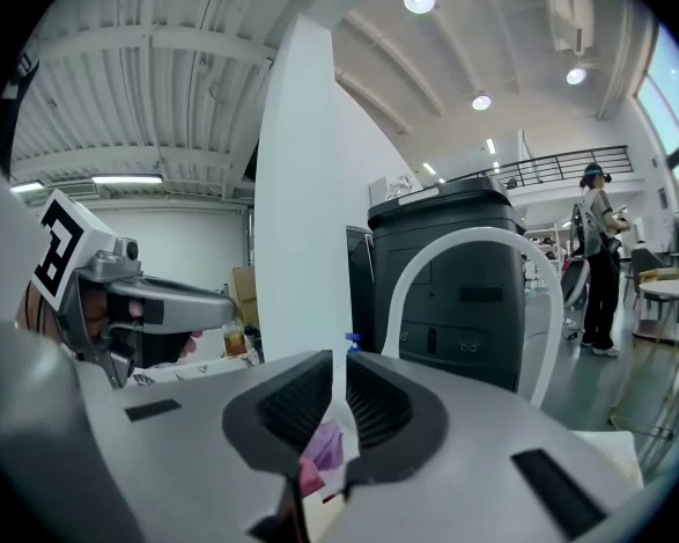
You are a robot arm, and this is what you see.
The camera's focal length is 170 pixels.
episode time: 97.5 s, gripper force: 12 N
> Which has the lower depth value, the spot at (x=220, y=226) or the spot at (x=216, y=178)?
It's the spot at (x=216, y=178).
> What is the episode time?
The episode time is 97.5 s.
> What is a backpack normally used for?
It is used for carrying belongings on one's back.
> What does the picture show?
A fisheye view from a gripper shows its dark jaws near purple and pink cloth-like material, with a white column, a large dark bin-like container and a person standing in a bright indoor space.
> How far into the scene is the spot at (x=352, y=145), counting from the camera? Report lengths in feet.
That's 6.5 feet.
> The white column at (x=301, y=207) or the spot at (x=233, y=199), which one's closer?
Closer: the white column at (x=301, y=207)
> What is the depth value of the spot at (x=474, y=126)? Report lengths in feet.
I'd estimate 10.5 feet.
